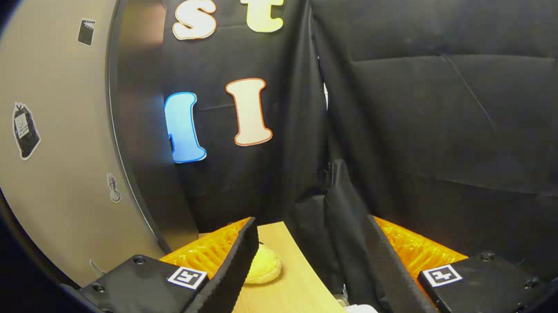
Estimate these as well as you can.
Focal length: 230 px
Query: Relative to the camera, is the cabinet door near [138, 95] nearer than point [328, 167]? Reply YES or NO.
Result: YES
